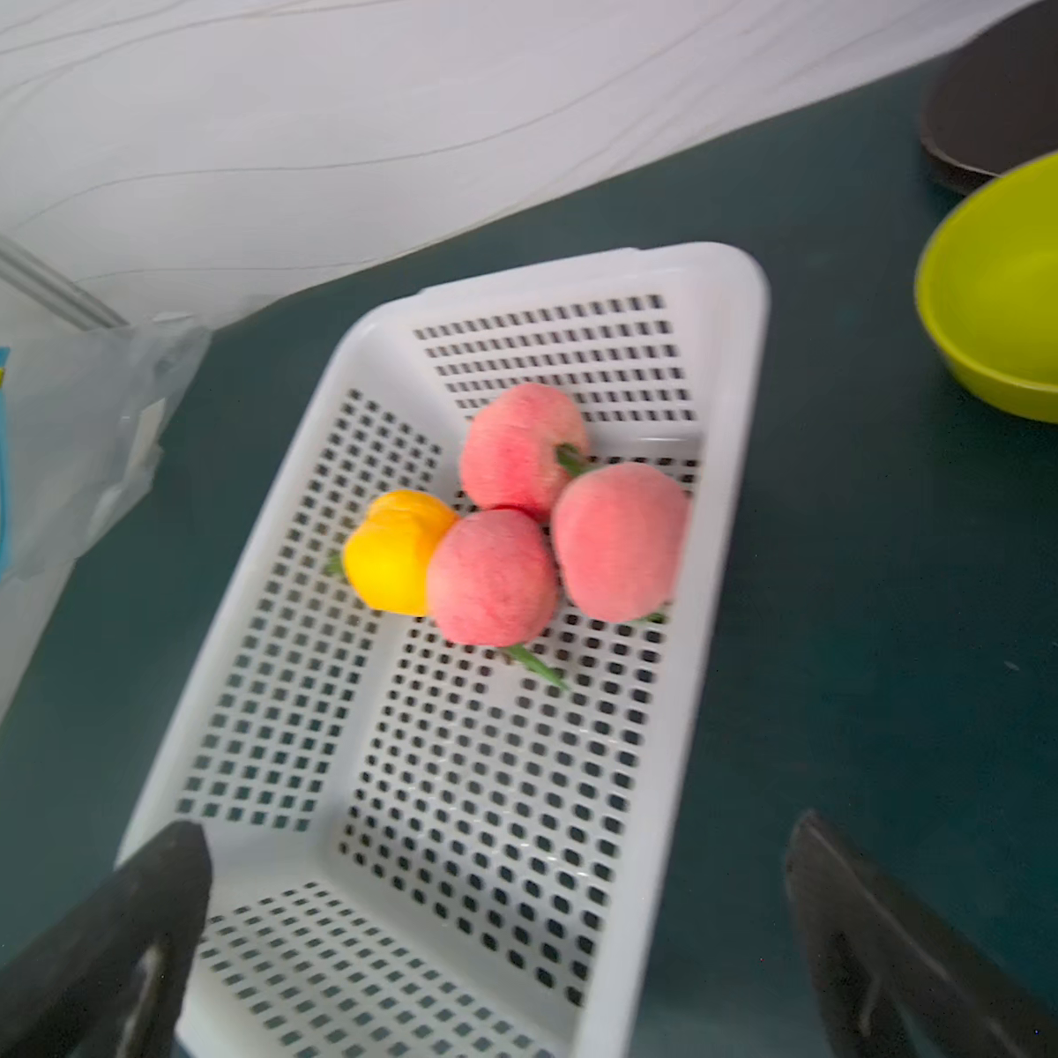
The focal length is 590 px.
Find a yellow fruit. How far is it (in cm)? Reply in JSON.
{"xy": [389, 548], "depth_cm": 33.9}
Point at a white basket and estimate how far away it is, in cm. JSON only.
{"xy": [435, 809], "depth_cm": 33.3}
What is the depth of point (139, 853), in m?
0.083
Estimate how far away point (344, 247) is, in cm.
64.5
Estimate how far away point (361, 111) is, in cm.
50.9
